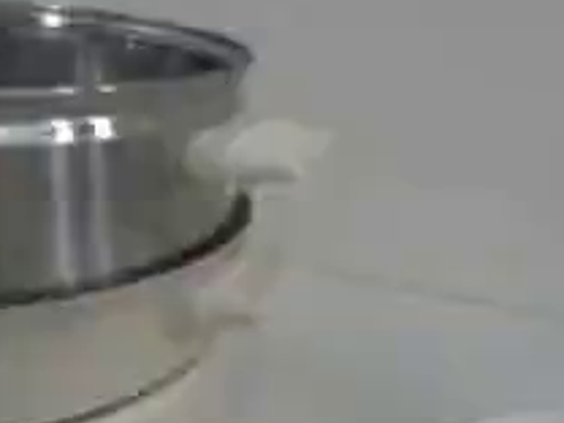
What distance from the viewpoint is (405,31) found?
0.692 m

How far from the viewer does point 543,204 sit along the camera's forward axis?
2.282ft

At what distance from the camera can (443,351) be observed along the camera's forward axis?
662 millimetres

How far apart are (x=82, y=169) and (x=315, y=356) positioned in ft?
1.250

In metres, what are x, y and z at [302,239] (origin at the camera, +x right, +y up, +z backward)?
(0.018, -0.026, -0.761)

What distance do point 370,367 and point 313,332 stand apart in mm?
76

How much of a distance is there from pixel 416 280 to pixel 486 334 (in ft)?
0.261

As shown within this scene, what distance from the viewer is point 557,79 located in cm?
67.1

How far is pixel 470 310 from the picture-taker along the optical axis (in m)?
0.732

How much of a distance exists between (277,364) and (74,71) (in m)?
0.259

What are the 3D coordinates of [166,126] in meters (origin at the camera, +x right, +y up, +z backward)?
(-0.042, 0.030, -0.335)

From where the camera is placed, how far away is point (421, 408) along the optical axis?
579 millimetres

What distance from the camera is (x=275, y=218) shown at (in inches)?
30.09

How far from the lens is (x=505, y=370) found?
62.9 cm

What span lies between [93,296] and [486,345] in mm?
419

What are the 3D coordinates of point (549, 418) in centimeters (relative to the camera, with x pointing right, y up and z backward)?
(15.7, -12.2, -50.5)

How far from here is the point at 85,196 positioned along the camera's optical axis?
1.046 ft
